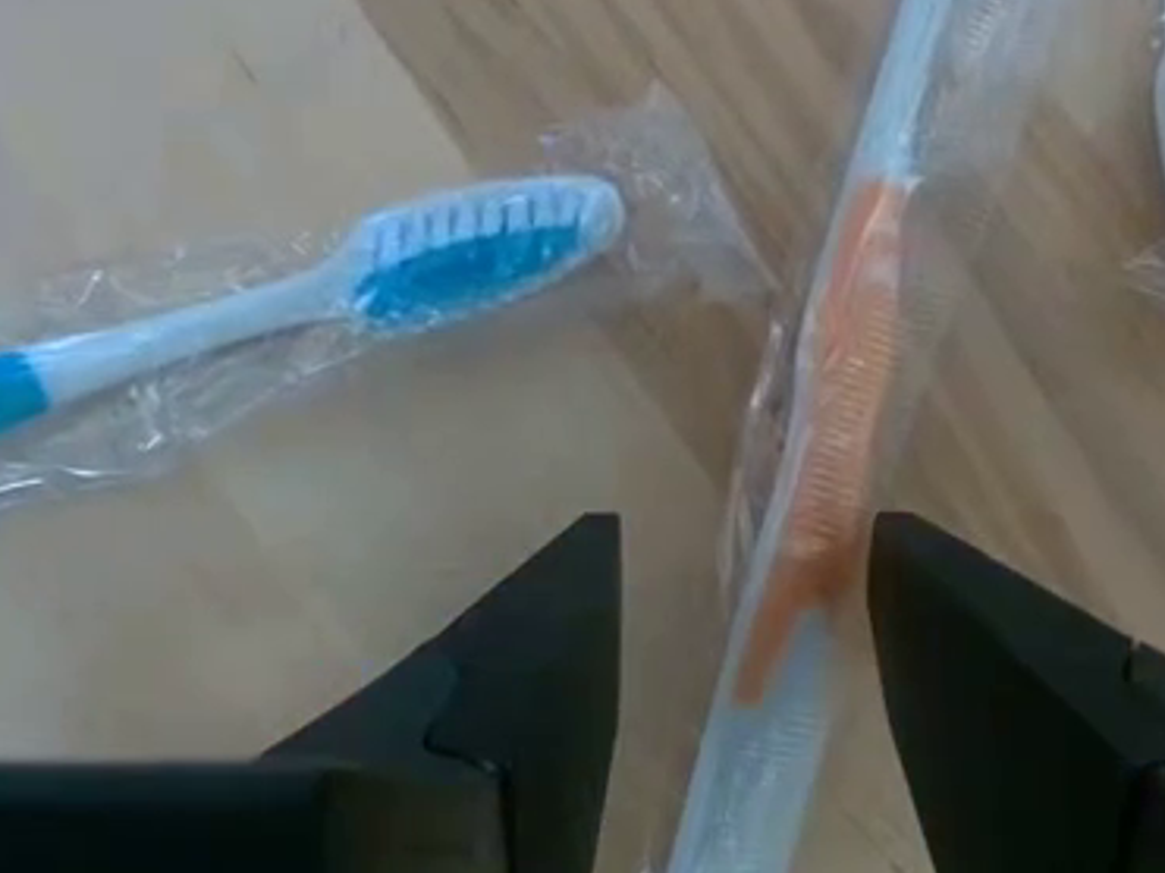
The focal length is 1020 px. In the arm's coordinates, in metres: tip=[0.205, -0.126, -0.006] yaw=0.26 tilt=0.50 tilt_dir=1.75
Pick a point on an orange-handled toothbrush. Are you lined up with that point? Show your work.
Orange-handled toothbrush: at (818, 434)
Spot straight below the gripper: (754, 555)
Error right in the image ≈ 0.008 m
Error up in the image ≈ 0.014 m
Image right, in the arm's axes = (cos(yaw), sin(yaw)) = (cos(0.26), sin(0.26)) = (0.966, 0.257)
Image up, in the arm's axes = (-sin(yaw), cos(yaw)) = (-0.257, 0.966)
Move = error right × image right + error up × image up = 0.008 × (0.966, 0.257) + 0.014 × (-0.257, 0.966) = (0.004, 0.016) m
New position = tip + move = (0.205, -0.126) + (0.004, 0.016) = (0.209, -0.110) m
Length of the move = √(0.004² + 0.016²) = 0.016 m
Lined up (within 0.02 m)? 0.016 < 0.02, so yes
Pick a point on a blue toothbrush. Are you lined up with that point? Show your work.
Blue toothbrush: at (130, 356)
Spot straight below the gripper: (754, 555)
Error right in the image ≈ -0.071 m
Error up in the image ≈ 0.022 m
Image right, in the arm's axes = (cos(yaw), sin(yaw)) = (cos(0.26), sin(0.26)) = (0.966, 0.257)
Image up, in the arm's axes = (-sin(yaw), cos(yaw)) = (-0.257, 0.966)
Move = error right × image right + error up × image up = -0.071 × (0.966, 0.257) + 0.022 × (-0.257, 0.966) = (-0.074, 0.003) m
New position = tip + move = (0.205, -0.126) + (-0.074, 0.003) = (0.131, -0.123) m
Length of the move = √((-0.074)² + 0.003²) = 0.074 m
Lined up (within 0.02 m)? 0.074 ≥ 0.02, so no
